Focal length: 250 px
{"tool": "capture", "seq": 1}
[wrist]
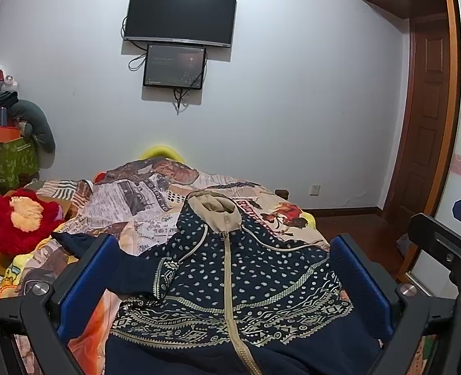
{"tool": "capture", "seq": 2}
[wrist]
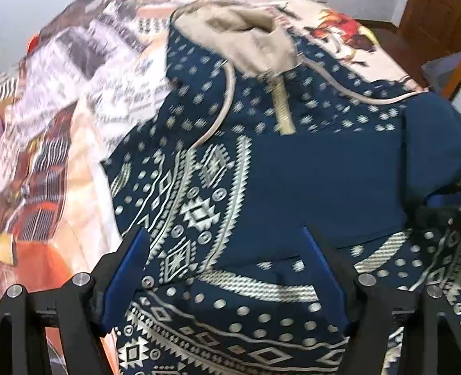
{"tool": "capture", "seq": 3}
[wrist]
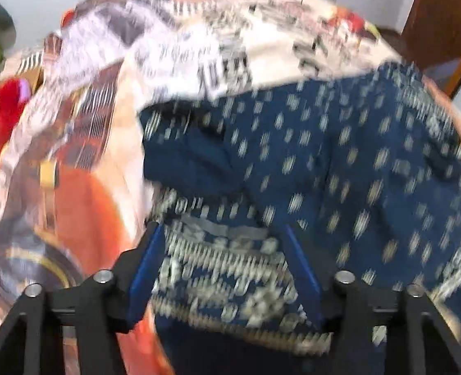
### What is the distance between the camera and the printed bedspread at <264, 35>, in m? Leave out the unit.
0.35

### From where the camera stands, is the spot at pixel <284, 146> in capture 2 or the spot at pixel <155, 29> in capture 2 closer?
spot at pixel <284, 146> in capture 2

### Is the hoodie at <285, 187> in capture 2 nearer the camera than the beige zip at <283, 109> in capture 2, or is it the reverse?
hoodie

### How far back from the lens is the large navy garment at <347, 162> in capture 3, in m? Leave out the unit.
0.20

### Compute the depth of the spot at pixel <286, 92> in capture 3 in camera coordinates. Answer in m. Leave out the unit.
0.30

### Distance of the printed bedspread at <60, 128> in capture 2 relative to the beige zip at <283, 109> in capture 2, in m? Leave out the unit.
0.32

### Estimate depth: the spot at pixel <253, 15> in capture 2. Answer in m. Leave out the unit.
0.32

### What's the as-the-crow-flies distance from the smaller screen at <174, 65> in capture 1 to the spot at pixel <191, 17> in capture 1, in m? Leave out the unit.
0.36

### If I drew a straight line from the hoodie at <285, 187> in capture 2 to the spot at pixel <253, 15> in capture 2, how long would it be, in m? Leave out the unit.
0.27

